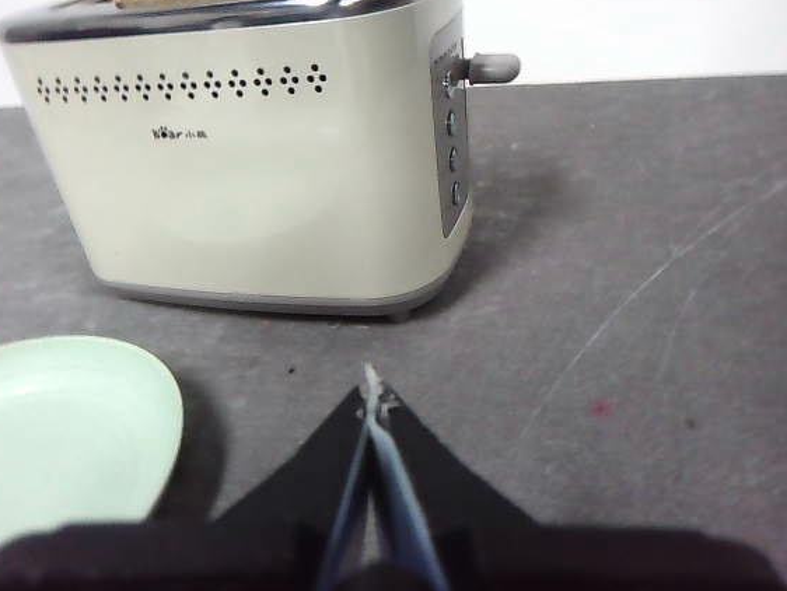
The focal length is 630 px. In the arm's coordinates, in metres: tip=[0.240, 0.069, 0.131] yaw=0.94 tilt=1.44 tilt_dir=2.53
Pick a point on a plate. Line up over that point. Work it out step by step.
Plate: at (27, 450)
Where the gripper would land: below the image
Gap right in the image ≈ -0.177 m
Gap up in the image ≈ 0.120 m
Image right, in the arm's axes = (cos(yaw), sin(yaw)) = (cos(0.94), sin(0.94)) = (0.590, 0.808)
Image up, in the arm's axes = (-sin(yaw), cos(yaw)) = (-0.808, 0.590)
Move = gap right × image right + gap up × image up = -0.177 × (0.590, 0.808) + 0.120 × (-0.808, 0.590) = (-0.201, -0.072) m
Goal = tip + move = (0.240, 0.069) + (-0.201, -0.072) = (0.039, -0.003) m
Distance to move = √((-0.201)² + (-0.072)²) = 0.214 m
Already lined up (within 0.02 m)? 0.214 ≥ 0.02, so no
